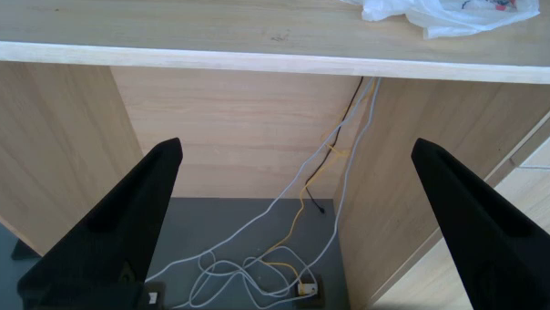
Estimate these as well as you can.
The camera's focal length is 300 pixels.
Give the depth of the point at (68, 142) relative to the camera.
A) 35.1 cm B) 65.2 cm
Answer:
B) 65.2 cm
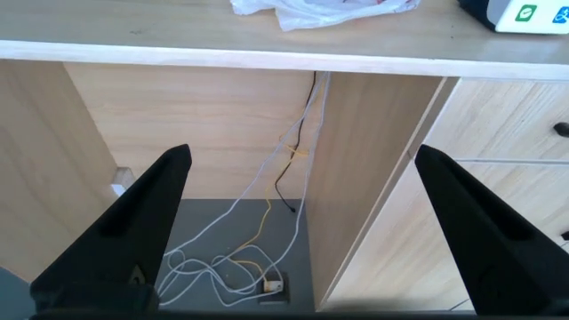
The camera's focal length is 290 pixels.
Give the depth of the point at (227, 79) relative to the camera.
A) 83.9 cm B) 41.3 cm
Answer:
A) 83.9 cm
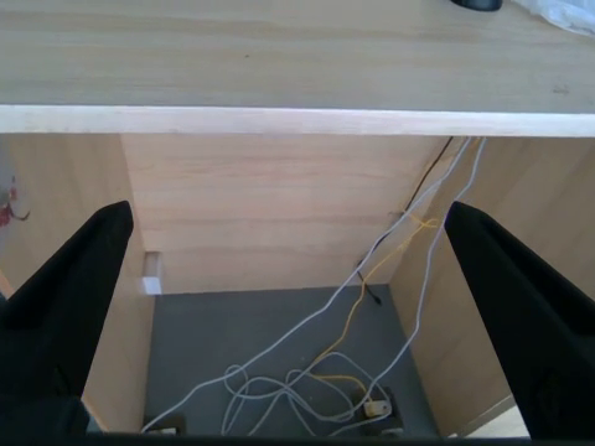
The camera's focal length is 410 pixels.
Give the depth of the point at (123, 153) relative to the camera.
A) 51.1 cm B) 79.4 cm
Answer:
B) 79.4 cm
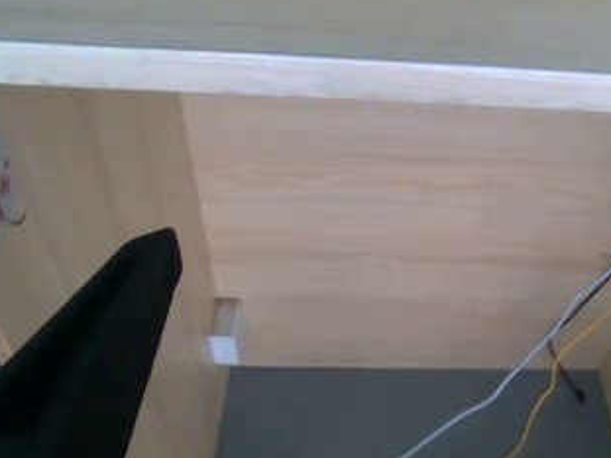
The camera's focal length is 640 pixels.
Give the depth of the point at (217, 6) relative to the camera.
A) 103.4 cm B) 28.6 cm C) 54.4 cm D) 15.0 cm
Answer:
B) 28.6 cm
